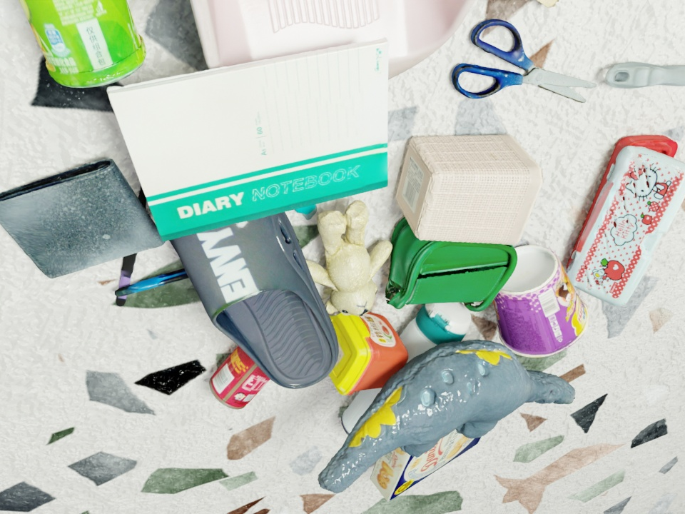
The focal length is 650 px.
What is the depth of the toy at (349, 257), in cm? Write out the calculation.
Edges: (355, 200), (355, 315)
True size: about 11.9 cm
Apparent size = 315 - 200 = 115 px
Distance from the camera = focal length * true size / apparent size = 650 * 11.9 / 115 = 67.3 cm
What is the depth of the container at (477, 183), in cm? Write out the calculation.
Edges: (396, 189), (539, 189)
True size: about 14.3 cm
Apparent size = 539 - 396 = 143 px
Distance from the camera = focal length * true size / apparent size = 650 * 14.3 / 143 = 65.0 cm
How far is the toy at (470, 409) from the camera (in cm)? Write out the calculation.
Edges: (318, 478), (568, 382)
True size: about 30.4 cm
Apparent size = sqrt((568 - 318)^2 + (478 - 382)^2) = 268 px
Distance from the camera = focal length * true size / apparent size = 650 * 30.4 / 268 = 73.7 cm
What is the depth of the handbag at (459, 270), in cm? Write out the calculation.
Edges: (390, 264), (516, 264)
True size: about 14.0 cm
Apparent size = 516 - 390 = 126 px
Distance from the camera = focal length * true size / apparent size = 650 * 14.0 / 126 = 72.2 cm
